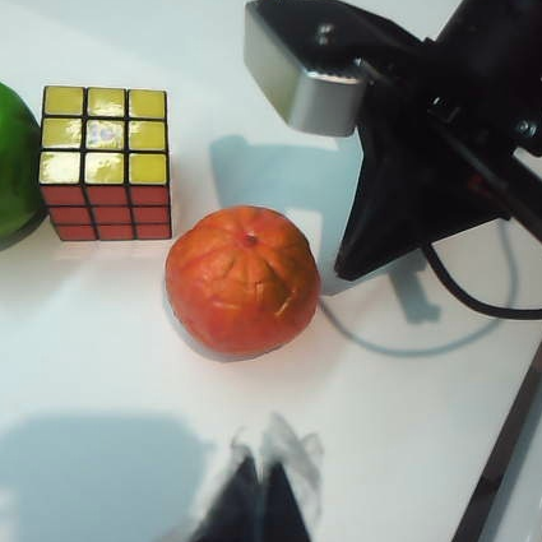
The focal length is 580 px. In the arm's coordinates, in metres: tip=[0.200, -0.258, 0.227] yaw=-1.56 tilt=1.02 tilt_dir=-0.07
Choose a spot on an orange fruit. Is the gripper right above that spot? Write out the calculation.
Orange fruit: pixel (244, 282)
Spot straight below the gripper: (230, 539)
Error right in the image ~ -0.005 m, after correcting for the viewing angle (in raw pixels, the point is right of the landing spot)
Error up in the image ~ 0.096 m
Image right, in the arm's axes = (cos(yaw), sin(yaw)) = (cos(-1.56), sin(-1.56)) = (0.011, -1.000)
Image up, in the arm's axes = (-sin(yaw), cos(yaw)) = (1.000, 0.011)
Move = error right * image right + error up * image up = -0.005 * (0.011, -1.000) + 0.096 * (1.000, 0.011) = (0.096, 0.006) m
Target = tip + move = (0.200, -0.258) + (0.096, 0.006) = (0.296, -0.252) m
Distance to move = sqrt(0.096**2 + 0.006**2) = 0.096 m
Lined up (within 0.02 m)? 0.096 >= 0.02, so no
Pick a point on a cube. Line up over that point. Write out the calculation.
Cube: pixel (105, 135)
Spot straight below the gripper: (230, 539)
Error right in the image ~ -0.076 m
Error up in the image ~ 0.166 m
Image right, in the arm's axes = (cos(yaw), sin(yaw)) = (cos(-1.56), sin(-1.56)) = (0.011, -1.000)
Image up, in the arm's axes = (-sin(yaw), cos(yaw)) = (1.000, 0.011)
Move = error right * image right + error up * image up = -0.076 * (0.011, -1.000) + 0.166 * (1.000, 0.011) = (0.165, 0.078) m
Target = tip + move = (0.200, -0.258) + (0.165, 0.078) = (0.365, -0.180) m
Distance to move = sqrt(0.165**2 + 0.078**2) = 0.183 m
Already lined up (within 0.02 m)? 0.183 >= 0.02, so no
